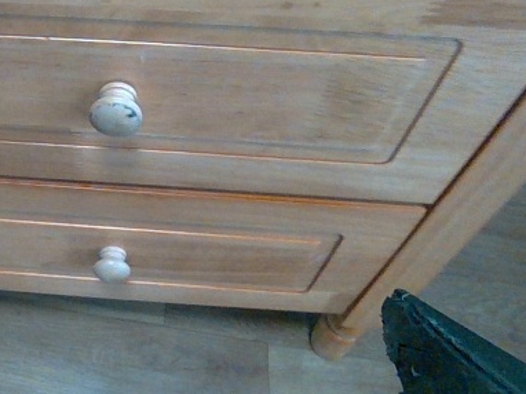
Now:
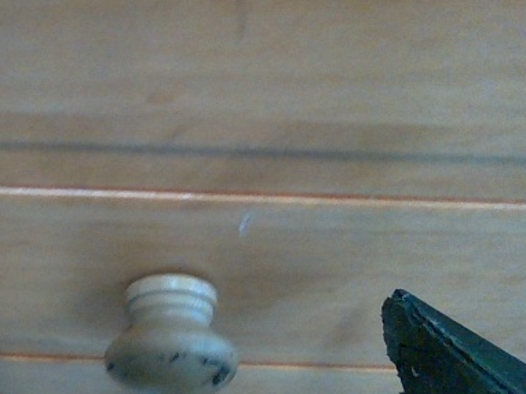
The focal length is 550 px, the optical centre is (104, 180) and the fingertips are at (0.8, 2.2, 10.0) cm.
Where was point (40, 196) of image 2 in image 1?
[65, 41]
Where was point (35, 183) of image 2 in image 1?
[63, 35]
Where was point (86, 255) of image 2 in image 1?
[83, 72]
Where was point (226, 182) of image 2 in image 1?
[134, 36]
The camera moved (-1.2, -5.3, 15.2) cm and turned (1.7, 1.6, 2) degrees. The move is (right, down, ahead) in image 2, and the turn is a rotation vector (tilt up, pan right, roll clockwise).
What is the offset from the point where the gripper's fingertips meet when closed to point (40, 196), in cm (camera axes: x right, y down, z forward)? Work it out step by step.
Match in image 1: (65, 41)
Lens distortion: small
Corrected for the turn = (65, 41) rotated by (-1.7, -1.6, -2) degrees = (45, 60)
Disparity in y = 60 - 196 = -136 px
Pixels from centre = 60 - 180 = -120 px
Depth = (focal length * move down - pixels from centre * move ahead) / disparity = (550 * (-5.3) - (-120) * 15.2) / (-136) = (-2915 - (-1824)) / (-136) = -1091 / (-136) = 8.0 cm
Right of the camera = (x - centre x) * depth / focal length = (40 - 104) * 8.0 / 550 = -0.9 cm
Down from the camera = (y - centre y) * depth / focal length = (196 - 180) * 8.0 / 550 = 0.2 cm
Offset = (right, down, depth) - fingertips = (-0.9, 0.2, 8.0) - (0.8, 2.2, 10.0) = (-1.7, -2.0, -2.0) cm
Would the fingertips close on that exact spot? no
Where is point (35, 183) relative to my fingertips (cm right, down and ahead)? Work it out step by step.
Match in image 1: (63, 35)
Lens distortion: small
Corrected for the turn = (63, 35) rotated by (-1.7, -1.6, -2) degrees = (43, 54)
Disparity in y = 54 - 183 = -129 px
Pixels from centre = 54 - 180 = -126 px
Depth = (focal length * move down - pixels from centre * move ahead) / disparity = (550 * (-5.3) - (-126) * 15.2) / (-129) = (-2915 - (-1915.2)) / (-129) = -999.8 / (-129) = 7.8 cm
Right of the camera = (x - centre x) * depth / focal length = (35 - 104) * 7.8 / 550 = -1.0 cm
Down from the camera = (y - centre y) * depth / focal length = (183 - 180) * 7.8 / 550 = 0.0 cm
Offset = (right, down, depth) - fingertips = (-1.0, 0.0, 7.8) - (0.8, 2.2, 10.0) = (-1.8, -2.2, -2.2) cm
Would the fingertips close on that exact spot? no
